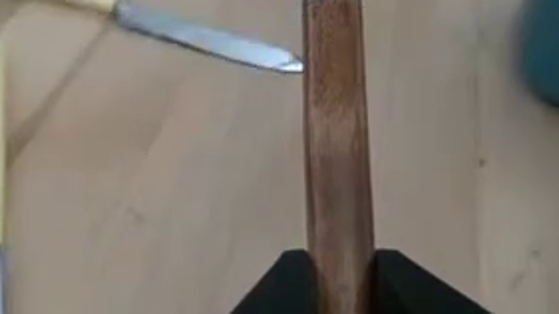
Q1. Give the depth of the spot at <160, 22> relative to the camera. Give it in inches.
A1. 12.9

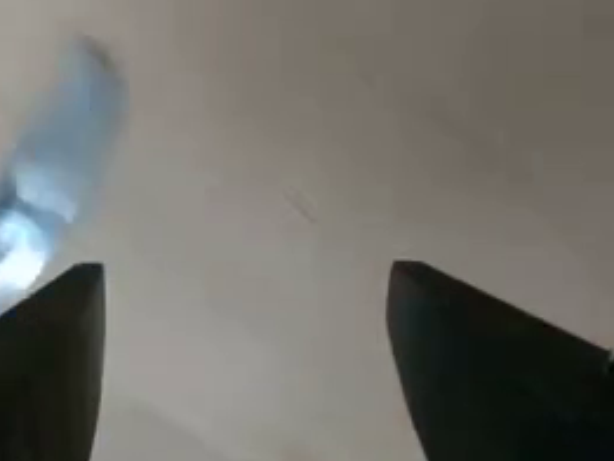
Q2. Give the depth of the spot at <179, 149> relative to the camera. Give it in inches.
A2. 5.7

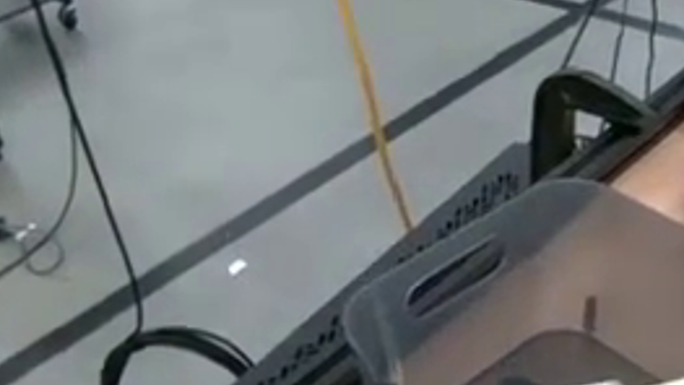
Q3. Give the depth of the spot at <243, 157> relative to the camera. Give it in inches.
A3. 88.8

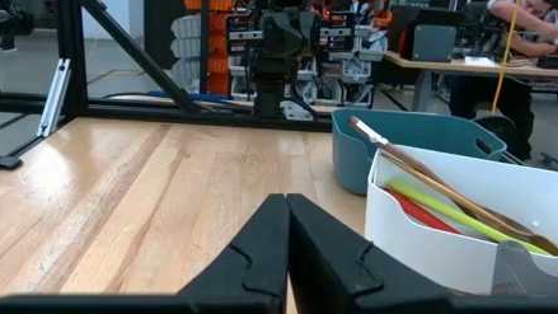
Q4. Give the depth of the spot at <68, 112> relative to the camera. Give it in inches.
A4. 28.1

